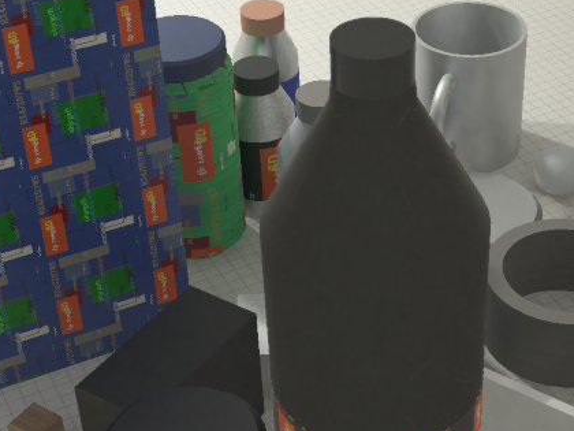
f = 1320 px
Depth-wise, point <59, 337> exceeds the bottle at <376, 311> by 0.300 metres.
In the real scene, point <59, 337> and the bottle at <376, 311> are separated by 0.344 metres, point to point.
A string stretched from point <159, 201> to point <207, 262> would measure 0.119 metres.
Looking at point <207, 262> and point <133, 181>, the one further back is point <207, 262>.
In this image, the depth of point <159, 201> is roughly 0.749 metres.
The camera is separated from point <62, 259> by 0.743 metres.
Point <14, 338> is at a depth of 0.759 metres.
